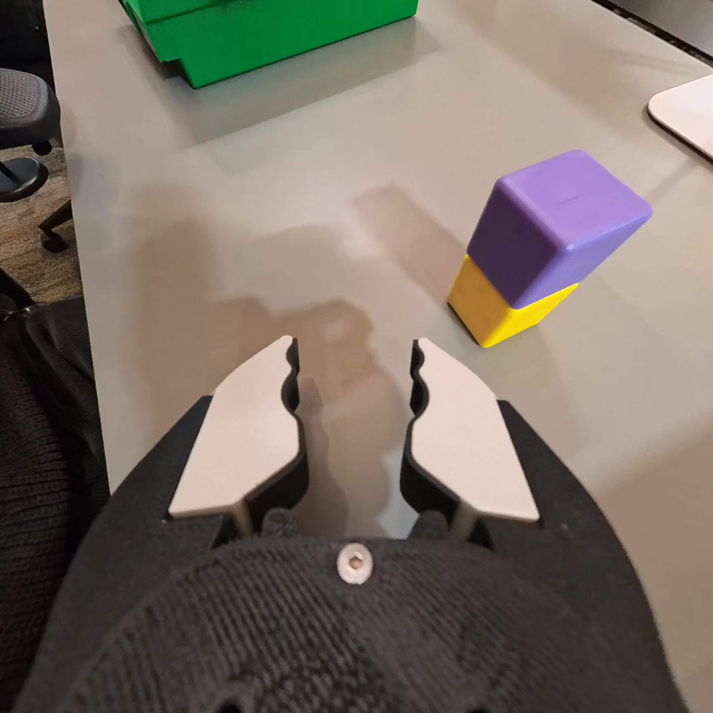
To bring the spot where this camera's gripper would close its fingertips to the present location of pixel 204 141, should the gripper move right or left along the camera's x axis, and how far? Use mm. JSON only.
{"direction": "left", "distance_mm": 133}

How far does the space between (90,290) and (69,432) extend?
100mm

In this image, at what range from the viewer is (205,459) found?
0.236 ft

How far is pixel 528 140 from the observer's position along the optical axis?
0.252m

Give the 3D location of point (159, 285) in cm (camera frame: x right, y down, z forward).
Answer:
(-13.4, -4.8, 20.3)

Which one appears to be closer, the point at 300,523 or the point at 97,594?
the point at 97,594

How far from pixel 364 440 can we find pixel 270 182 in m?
0.214

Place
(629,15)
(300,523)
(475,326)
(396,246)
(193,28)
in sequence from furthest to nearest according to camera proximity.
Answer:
(629,15) > (193,28) > (396,246) > (475,326) > (300,523)

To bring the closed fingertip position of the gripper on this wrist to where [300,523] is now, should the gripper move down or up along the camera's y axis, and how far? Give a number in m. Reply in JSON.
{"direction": "down", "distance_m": 0.088}

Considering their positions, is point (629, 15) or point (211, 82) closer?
point (211, 82)

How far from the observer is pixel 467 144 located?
25.2 cm

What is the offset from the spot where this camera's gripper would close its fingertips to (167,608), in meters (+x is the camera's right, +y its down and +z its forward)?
(-0.028, 0.045, -0.101)

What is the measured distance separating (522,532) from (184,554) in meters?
0.064

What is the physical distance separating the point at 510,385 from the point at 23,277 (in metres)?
1.613

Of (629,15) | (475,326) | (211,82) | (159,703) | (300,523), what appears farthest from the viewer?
(629,15)

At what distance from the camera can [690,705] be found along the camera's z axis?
116 millimetres

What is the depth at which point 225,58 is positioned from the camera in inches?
11.07

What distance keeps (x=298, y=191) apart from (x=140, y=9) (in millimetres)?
182

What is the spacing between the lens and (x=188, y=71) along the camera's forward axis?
27.5 centimetres

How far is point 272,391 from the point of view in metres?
0.094

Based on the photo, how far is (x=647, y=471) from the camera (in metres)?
0.150

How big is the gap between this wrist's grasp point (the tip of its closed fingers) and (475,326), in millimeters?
73

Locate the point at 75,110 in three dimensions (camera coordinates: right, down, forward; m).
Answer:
(-0.267, -0.234, 0.284)

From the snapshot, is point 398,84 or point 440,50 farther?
point 440,50

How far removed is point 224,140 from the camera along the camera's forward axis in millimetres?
262

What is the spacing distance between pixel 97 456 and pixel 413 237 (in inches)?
10.66

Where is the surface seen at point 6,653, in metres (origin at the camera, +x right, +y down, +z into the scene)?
(-0.165, 0.140, 0.141)
